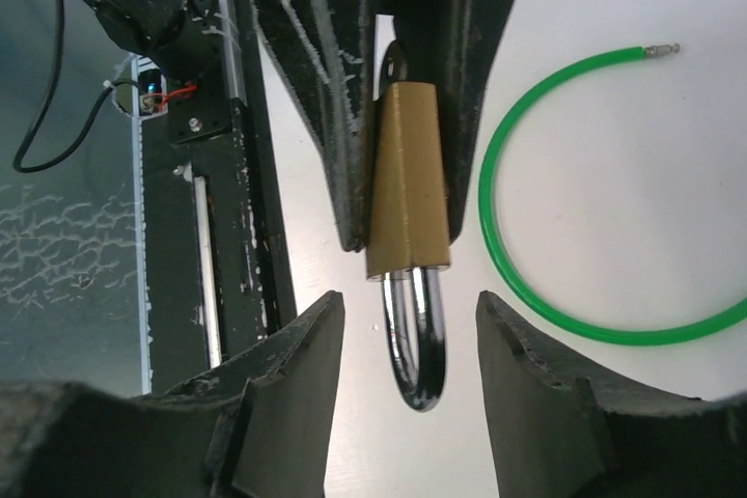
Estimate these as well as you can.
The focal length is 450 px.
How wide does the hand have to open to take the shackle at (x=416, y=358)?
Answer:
0.012 m.
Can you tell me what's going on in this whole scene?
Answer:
Black gripper fingers reaching in from the top hold a brass-coloured padlock with its shiny metal loop pointing down, while the dark jaws of the camera's own gripper sit open at the bottom. A green tube or cable with a metal tip curves across a white surface on the right. On the left are dark equipment, a black cable and a greyish-blue area with wavy pale marks.
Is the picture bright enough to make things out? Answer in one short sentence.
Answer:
Yes, the lighting is bright enough to see the main objects clearly.
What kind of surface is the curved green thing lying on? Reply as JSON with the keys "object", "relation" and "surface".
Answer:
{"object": "curved green tube or cable", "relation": "on", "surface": "plain white surface"}
